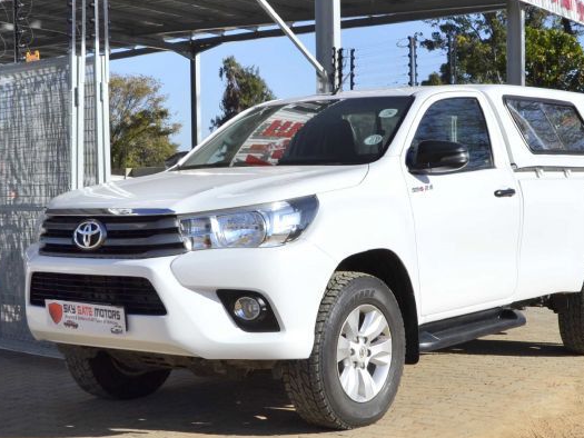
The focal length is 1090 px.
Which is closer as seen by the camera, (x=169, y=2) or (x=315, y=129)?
(x=315, y=129)

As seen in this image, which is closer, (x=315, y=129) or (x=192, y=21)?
(x=315, y=129)

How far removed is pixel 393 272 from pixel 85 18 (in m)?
3.58

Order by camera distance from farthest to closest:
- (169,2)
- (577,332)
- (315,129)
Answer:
1. (169,2)
2. (577,332)
3. (315,129)

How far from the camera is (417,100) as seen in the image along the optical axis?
6.93m

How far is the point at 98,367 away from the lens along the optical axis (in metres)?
6.89

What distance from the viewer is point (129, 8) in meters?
24.1

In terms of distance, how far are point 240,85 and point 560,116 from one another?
2099 inches

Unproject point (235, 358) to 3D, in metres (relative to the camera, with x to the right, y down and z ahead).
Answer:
(-0.29, 0.72, 5.60)

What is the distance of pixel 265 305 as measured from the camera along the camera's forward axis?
18.2 ft

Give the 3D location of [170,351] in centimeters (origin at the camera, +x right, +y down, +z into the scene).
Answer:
(-63, 69, 564)

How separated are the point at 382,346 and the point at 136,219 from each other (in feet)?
5.13

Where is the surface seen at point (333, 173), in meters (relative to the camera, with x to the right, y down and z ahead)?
(0.23, -0.25, 6.11)

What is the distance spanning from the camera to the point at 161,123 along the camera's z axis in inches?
2064

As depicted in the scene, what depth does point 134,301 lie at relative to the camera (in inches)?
224

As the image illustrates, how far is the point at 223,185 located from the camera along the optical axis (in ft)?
19.6

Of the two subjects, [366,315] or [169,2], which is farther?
[169,2]

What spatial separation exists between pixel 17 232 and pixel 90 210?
10.6 feet

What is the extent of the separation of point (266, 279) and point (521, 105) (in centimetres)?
323

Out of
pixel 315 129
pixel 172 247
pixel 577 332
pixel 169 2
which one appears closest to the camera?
pixel 172 247

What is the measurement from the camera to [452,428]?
20.0 ft

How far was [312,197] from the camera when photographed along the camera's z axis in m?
5.80

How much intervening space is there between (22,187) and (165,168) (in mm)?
1471
